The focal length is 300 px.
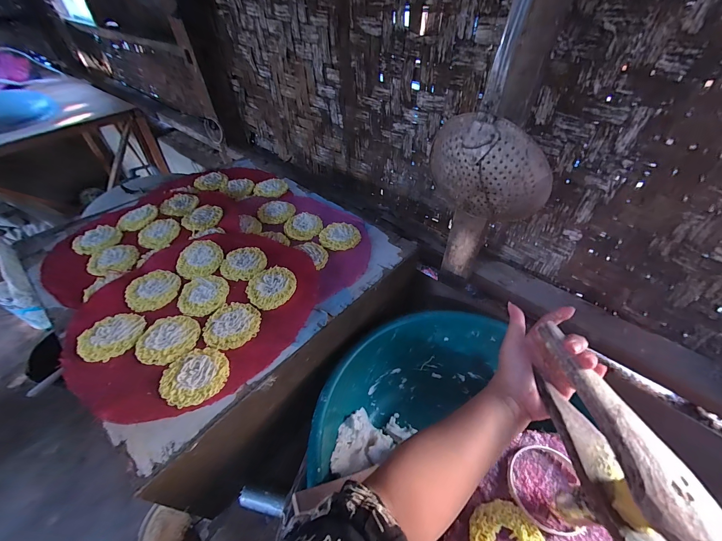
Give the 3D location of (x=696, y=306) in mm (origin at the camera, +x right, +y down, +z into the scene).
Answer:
(560, 60, 506)

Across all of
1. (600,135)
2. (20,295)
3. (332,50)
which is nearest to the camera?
(600,135)

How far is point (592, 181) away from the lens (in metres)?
0.518

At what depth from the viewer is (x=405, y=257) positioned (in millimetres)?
568

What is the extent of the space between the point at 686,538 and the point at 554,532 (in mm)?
151

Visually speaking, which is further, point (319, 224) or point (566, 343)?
point (319, 224)

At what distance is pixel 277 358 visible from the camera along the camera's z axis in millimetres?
420

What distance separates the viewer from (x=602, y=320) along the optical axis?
1.873ft

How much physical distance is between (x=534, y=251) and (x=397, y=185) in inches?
14.24

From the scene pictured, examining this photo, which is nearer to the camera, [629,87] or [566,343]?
[566,343]

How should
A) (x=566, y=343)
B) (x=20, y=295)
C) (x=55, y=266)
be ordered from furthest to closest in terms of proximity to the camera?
(x=20, y=295), (x=55, y=266), (x=566, y=343)

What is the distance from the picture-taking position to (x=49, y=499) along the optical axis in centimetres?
110.0

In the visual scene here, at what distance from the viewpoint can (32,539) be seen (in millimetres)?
1002

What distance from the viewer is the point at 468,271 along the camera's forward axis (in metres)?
0.627

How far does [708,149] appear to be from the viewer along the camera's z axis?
410 mm

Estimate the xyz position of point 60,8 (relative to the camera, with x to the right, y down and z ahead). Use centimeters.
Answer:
(-137.7, -120.2, 139.5)

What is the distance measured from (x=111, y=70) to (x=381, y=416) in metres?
2.133

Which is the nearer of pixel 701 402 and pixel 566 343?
pixel 566 343

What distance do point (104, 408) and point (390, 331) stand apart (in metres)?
0.410

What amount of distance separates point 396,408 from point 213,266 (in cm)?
43.9

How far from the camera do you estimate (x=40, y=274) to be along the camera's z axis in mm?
543

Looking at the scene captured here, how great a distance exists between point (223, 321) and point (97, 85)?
6.355 feet

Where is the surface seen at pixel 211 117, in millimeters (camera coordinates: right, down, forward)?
(-510, -519, 1034)
